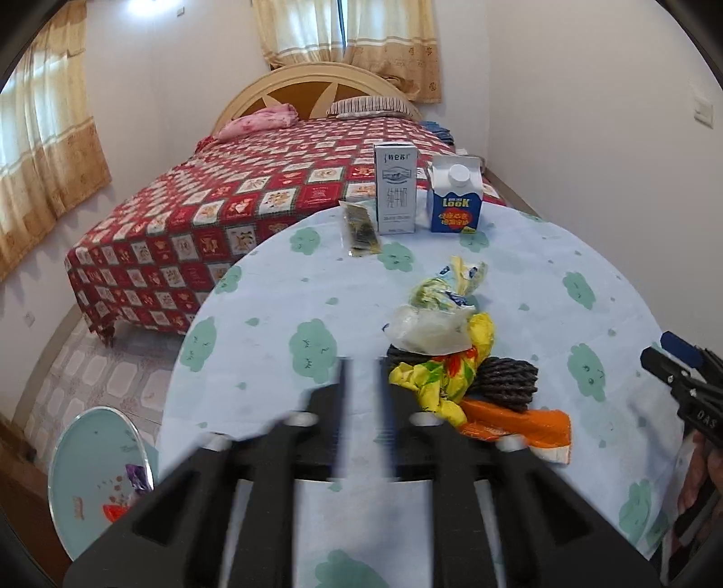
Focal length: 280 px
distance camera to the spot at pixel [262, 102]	75 in.
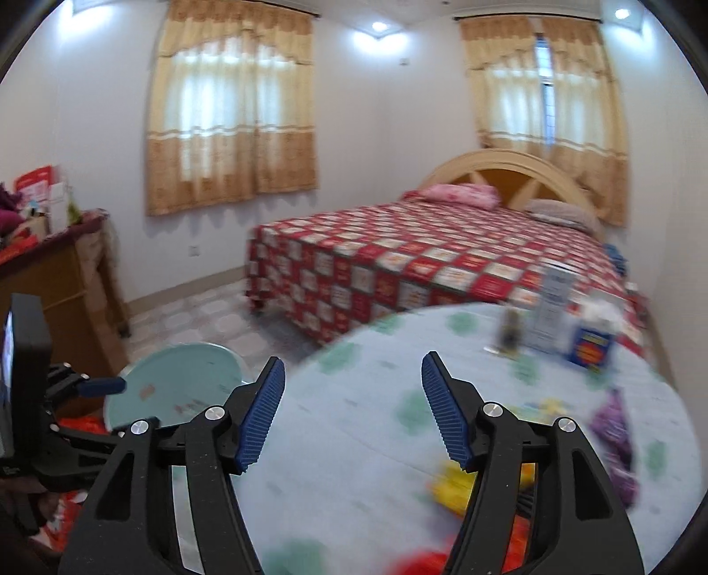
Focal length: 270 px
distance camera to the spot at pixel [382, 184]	121 in.
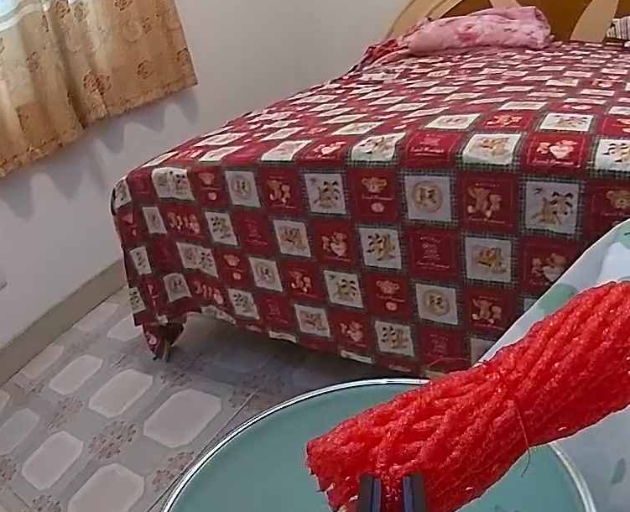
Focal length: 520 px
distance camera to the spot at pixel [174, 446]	46 in.
